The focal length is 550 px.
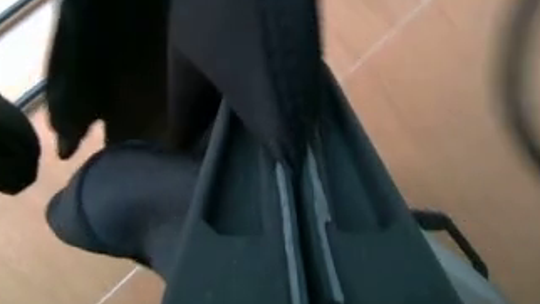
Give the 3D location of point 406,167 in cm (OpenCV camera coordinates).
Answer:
(30.1, 3.0, 124.4)

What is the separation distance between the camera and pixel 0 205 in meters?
1.066

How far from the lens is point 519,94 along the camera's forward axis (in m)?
1.333

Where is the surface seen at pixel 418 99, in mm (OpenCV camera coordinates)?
(338, -122, 1269)

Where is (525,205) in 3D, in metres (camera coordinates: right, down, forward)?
(0.583, 0.119, 1.300)

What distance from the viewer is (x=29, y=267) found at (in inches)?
42.10

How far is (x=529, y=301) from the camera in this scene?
1276 mm

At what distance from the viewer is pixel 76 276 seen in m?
1.090

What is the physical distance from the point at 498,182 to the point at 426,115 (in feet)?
0.743

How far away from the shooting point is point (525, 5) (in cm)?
137.0

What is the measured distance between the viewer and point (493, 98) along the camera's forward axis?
4.313 ft

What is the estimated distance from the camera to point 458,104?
1.292m

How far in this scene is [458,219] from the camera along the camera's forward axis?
1.259m

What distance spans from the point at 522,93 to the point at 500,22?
180 mm
